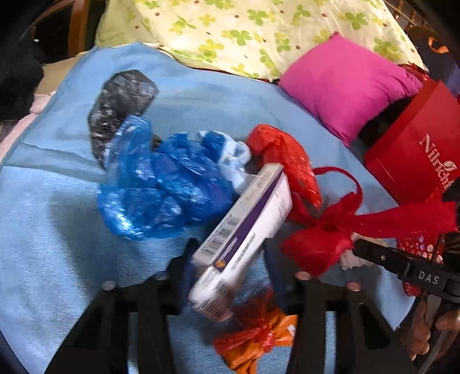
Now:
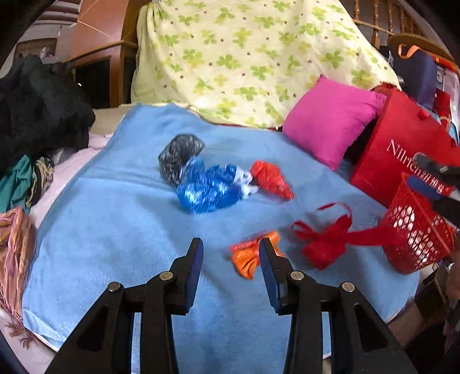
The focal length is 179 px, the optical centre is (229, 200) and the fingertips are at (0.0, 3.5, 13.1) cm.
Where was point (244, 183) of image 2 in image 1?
[236, 168]
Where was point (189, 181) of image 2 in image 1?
[121, 176]
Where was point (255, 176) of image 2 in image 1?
[257, 152]
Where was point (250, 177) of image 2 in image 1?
[248, 154]
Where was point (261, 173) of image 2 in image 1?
[271, 148]
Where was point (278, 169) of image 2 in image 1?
[298, 144]
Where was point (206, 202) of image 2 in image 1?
[155, 226]
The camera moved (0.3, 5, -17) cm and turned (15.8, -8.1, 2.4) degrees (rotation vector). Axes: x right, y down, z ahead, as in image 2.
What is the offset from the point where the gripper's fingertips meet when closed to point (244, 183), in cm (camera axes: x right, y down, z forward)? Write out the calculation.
Match in image 1: (236, 168)
Lens distortion: small
Without the rotation = (236, 168) rotated by (-15.8, 8.1, -2.4) degrees = (261, 217)
Parallax in y = 217 - 183 = 34 px
Pixels from centre = 217 - 200 = 17 px
Depth = (focal length * move down - pixels from centre * move ahead) / parallax = (179 * 5 - 17 * (-17)) / 34 = (895 - (-289)) / 34 = 1184 / 34 = 34.8 cm
Right of the camera = (x - centre x) * depth / focal length = (244 - 229) * 34.8 / 179 = 2.9 cm
Down from the camera = (y - centre y) * depth / focal length = (183 - 200) * 34.8 / 179 = -3.3 cm
From the fingertips = (right, down, depth) - fingertips = (2.9, -3.3, 34.8) - (0.0, 3.5, 13.1) = (2.9, -6.8, 21.7) cm
Is that point where the fingertips would close? no
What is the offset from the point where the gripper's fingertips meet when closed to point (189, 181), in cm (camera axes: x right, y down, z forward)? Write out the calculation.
Match in image 1: (121, 176)
Lens distortion: significant, but it mostly cancels in the depth
Without the rotation = (121, 176) rotated by (-15.8, 8.1, -2.4) degrees = (153, 229)
Parallax in y = 229 - 181 = 48 px
Pixels from centre = 229 - 200 = 29 px
Depth = (focal length * move down - pixels from centre * move ahead) / parallax = (179 * 5 - 29 * (-17)) / 48 = (895 - (-493)) / 48 = 1388 / 48 = 28.9 cm
Right of the camera: about -6.6 cm
Down from the camera: about -3.2 cm
From the fingertips = (right, down, depth) - fingertips = (-6.6, -3.2, 28.9) - (0.0, 3.5, 13.1) = (-6.6, -6.7, 15.8) cm
Is that point where the fingertips would close? no
